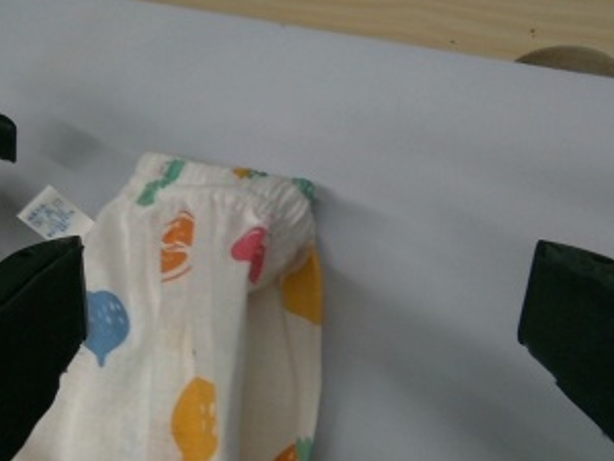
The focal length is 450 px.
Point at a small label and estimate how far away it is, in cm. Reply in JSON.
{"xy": [52, 214], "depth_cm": 24.7}
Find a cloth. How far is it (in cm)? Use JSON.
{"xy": [189, 388], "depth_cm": 14.5}
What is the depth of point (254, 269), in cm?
14.0
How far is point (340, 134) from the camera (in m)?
0.21
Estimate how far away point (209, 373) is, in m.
0.14
